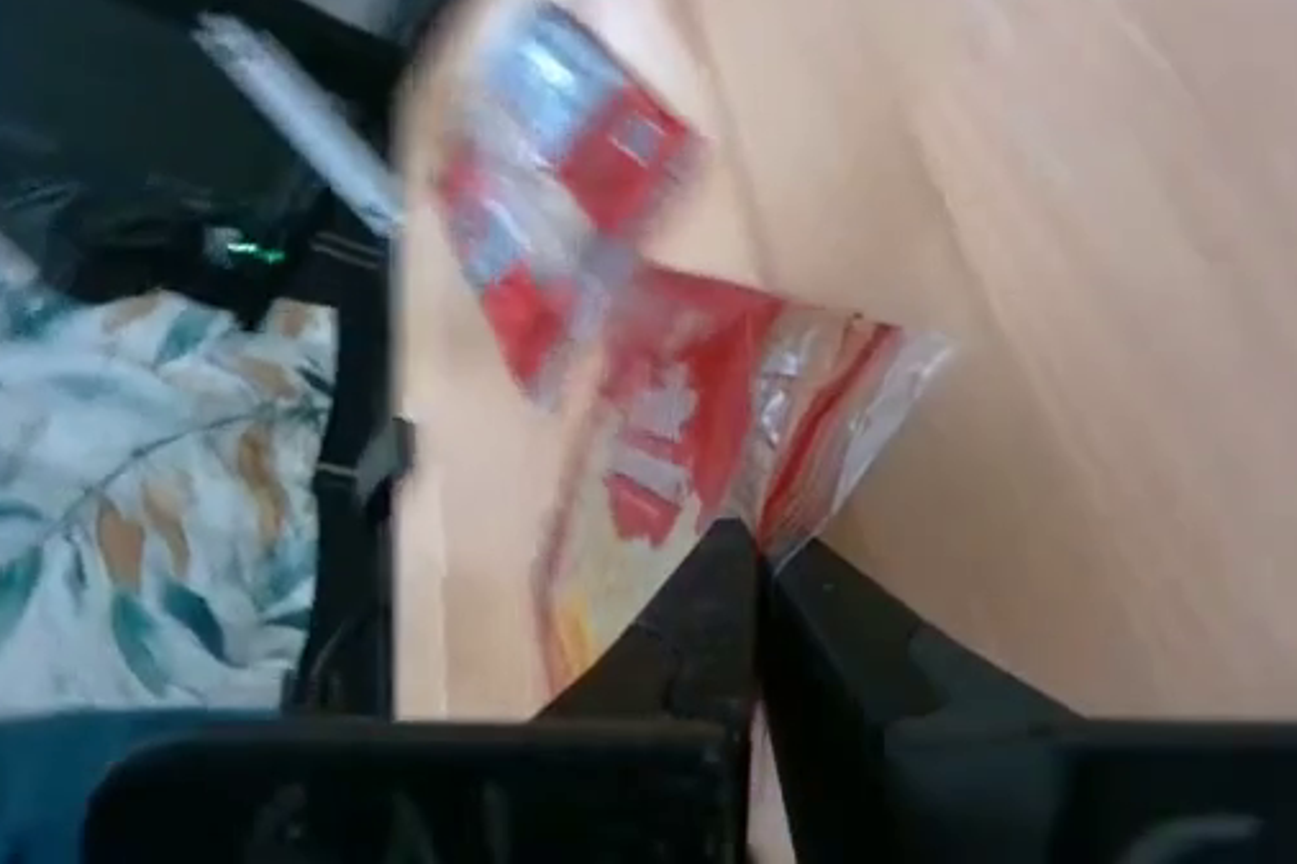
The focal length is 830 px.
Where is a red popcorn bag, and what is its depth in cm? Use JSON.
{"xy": [570, 155], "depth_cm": 29.3}
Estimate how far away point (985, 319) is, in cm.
16.5
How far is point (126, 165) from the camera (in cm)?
57.0
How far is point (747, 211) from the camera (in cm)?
23.1
